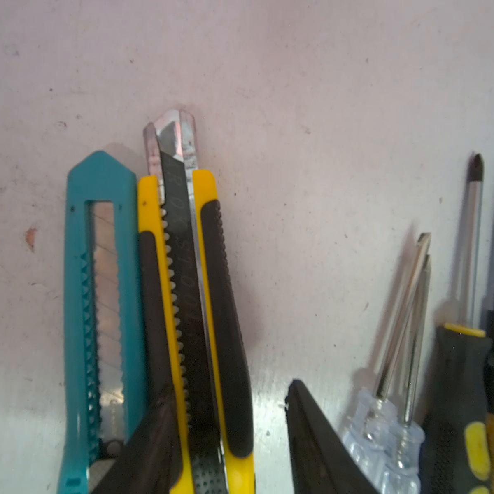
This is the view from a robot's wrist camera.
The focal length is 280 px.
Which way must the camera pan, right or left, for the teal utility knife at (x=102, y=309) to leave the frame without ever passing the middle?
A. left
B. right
B.
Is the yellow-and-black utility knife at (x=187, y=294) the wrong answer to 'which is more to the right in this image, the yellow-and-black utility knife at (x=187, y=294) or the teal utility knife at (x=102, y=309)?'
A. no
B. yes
A.
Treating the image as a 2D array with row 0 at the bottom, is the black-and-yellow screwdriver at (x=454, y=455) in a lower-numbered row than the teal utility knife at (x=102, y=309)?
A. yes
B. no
A.
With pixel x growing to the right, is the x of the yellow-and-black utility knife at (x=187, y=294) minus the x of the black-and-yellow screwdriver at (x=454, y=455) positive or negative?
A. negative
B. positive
A.
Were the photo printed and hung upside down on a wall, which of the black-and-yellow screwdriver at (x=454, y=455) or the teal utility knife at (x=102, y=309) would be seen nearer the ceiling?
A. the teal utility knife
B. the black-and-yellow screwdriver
B.
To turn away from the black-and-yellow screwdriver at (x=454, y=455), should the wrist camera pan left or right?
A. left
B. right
A.
